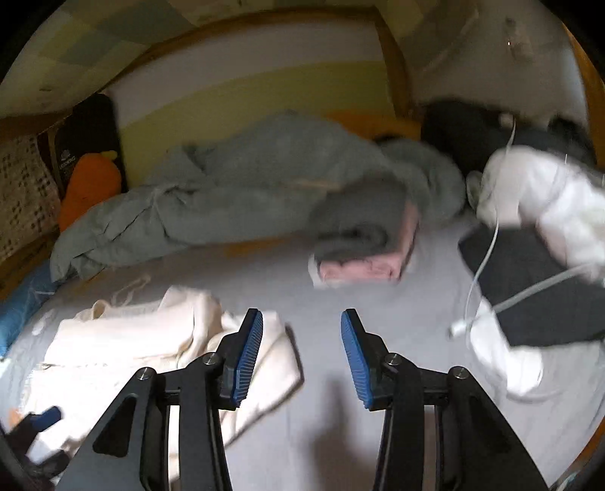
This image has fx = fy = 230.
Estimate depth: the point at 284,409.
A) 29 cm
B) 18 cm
B)
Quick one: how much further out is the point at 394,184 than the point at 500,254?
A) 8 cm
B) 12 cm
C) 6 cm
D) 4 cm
B)
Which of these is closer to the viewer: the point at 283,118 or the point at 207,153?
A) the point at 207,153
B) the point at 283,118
B)
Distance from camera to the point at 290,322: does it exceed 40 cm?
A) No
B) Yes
A)
